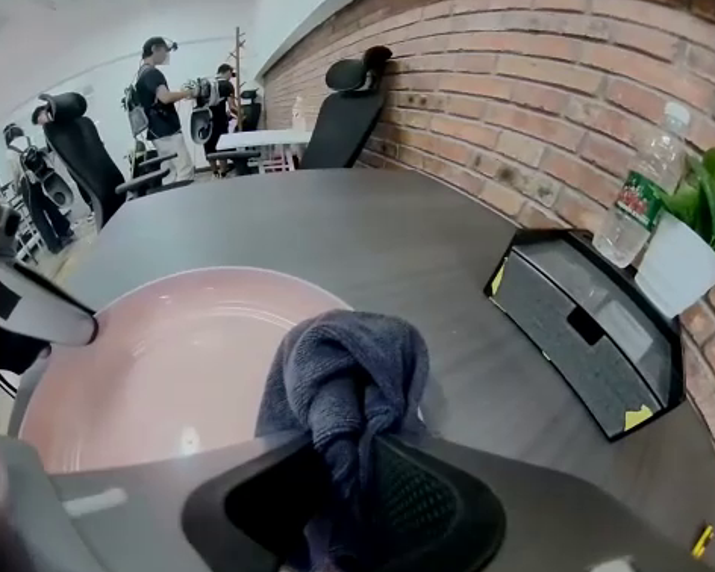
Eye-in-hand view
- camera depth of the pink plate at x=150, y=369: 11.8 centimetres.
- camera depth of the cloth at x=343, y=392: 8.8 centimetres.
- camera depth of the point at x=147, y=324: 13.0 centimetres.
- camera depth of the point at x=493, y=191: 49.6 centimetres.
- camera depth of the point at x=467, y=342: 18.5 centimetres.
